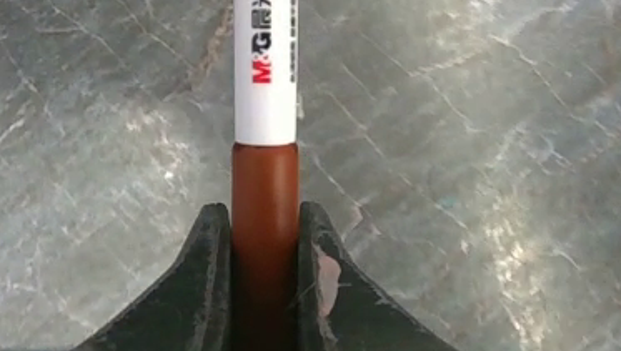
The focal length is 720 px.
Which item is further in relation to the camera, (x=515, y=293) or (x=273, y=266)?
(x=515, y=293)

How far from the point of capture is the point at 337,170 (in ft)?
0.63

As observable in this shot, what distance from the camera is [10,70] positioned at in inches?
6.20

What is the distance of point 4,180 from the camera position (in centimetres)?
17.0

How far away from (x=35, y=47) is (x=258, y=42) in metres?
0.07

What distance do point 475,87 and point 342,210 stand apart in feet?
0.16

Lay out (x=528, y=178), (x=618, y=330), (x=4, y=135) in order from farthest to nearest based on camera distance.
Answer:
(x=618, y=330)
(x=528, y=178)
(x=4, y=135)

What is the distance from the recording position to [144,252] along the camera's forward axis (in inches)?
7.50

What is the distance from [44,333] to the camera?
19.6 centimetres

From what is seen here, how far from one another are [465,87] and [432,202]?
0.04 meters

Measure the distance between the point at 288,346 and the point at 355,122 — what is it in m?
0.08

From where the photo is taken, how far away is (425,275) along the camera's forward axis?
220mm

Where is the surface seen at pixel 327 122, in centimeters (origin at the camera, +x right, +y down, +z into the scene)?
(0.4, -1.4, 18.5)

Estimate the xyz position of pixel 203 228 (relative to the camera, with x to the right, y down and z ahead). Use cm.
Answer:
(-1.9, 0.9, 12.7)

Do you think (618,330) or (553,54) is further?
(618,330)

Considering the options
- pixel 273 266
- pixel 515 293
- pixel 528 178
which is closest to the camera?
pixel 273 266

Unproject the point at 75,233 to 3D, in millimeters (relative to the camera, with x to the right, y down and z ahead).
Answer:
(-60, 15, 183)

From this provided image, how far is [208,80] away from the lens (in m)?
0.17

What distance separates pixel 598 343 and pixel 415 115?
0.12 meters

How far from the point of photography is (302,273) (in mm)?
112

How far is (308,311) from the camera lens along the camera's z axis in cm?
9.3

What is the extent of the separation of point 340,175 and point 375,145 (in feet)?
0.04

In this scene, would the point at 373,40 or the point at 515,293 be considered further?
the point at 515,293
